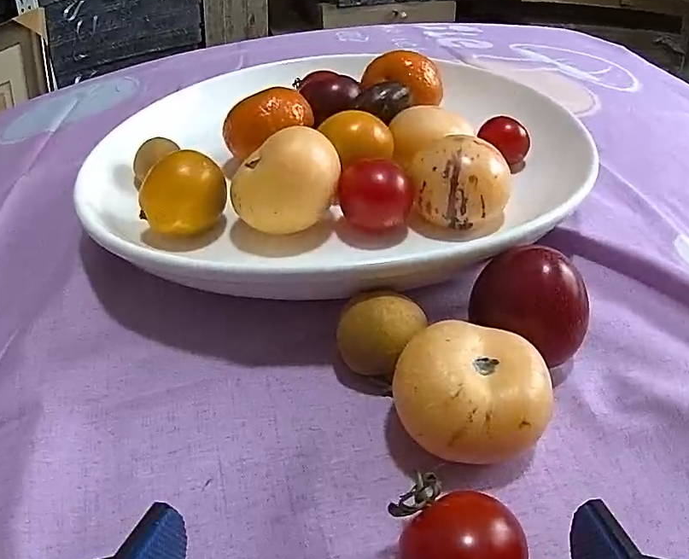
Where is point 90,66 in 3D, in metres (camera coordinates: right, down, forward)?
(-0.640, -0.557, 1.146)

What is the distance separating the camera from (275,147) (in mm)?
203

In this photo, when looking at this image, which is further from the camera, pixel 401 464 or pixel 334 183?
pixel 334 183

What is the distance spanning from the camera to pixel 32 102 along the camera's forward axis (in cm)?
52.5

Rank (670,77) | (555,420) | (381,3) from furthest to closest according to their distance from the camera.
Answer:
1. (381,3)
2. (670,77)
3. (555,420)

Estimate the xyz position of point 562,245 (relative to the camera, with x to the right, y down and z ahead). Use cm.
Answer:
(9.7, -1.8, 22.2)

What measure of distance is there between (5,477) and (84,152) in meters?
0.278

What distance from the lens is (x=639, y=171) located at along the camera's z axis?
29.3 cm

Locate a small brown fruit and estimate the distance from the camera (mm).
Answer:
(379, 331), 156 mm

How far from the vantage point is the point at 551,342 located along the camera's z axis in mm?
153

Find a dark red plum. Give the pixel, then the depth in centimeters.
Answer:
(528,304), 15.3 centimeters

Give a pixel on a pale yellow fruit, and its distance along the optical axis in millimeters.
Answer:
[471,391], 129 millimeters

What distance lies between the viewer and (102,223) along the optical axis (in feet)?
0.659

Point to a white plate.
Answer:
[565, 159]

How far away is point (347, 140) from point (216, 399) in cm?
12.6

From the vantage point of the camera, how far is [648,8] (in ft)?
3.879

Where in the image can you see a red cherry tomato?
(460, 553)

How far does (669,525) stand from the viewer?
119 millimetres

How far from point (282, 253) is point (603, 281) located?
13.5 centimetres

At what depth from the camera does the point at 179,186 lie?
0.684 ft

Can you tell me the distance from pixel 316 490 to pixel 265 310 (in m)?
0.081

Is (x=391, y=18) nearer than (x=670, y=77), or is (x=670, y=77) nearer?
(x=670, y=77)
